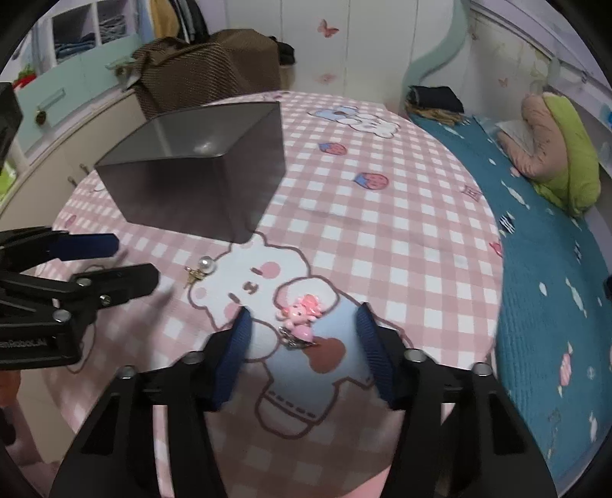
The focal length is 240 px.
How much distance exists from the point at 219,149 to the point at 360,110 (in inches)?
12.07

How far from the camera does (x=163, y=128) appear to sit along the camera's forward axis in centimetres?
15.4

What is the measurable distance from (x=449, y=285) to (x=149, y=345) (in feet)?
0.637

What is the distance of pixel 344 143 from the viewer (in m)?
0.245

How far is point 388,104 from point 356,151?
4.804ft

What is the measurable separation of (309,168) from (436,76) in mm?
1551

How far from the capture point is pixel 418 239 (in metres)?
0.158

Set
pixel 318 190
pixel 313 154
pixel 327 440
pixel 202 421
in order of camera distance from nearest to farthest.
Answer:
pixel 202 421
pixel 327 440
pixel 318 190
pixel 313 154

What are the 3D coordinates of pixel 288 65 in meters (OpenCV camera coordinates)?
(-0.083, -1.199, 1.151)

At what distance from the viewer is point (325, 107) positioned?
0.325m

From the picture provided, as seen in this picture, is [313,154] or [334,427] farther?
[313,154]

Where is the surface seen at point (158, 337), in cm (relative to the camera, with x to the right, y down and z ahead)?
(-8.7, 5.0, 11.9)

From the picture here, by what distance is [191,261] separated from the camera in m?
0.153

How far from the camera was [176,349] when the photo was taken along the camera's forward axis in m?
0.115

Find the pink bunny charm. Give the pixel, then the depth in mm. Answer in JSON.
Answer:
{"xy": [302, 318], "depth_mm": 127}

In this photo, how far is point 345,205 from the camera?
181mm

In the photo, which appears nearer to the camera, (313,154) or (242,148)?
(242,148)

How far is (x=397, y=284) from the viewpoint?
0.137 metres
